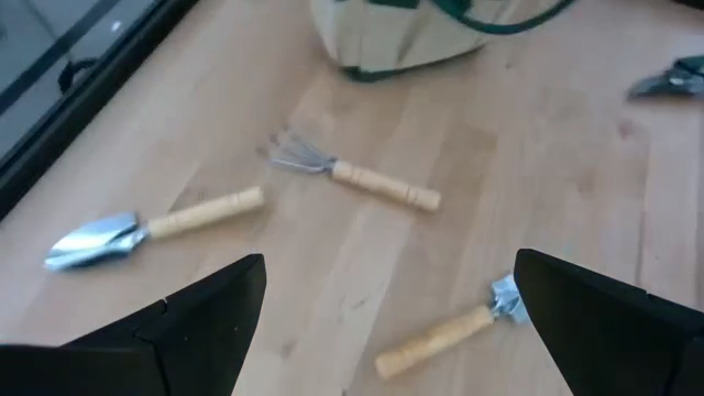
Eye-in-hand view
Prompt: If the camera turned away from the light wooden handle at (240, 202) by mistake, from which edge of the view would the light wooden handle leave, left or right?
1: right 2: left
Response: 2

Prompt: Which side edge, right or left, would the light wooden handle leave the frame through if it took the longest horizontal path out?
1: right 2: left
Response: 1

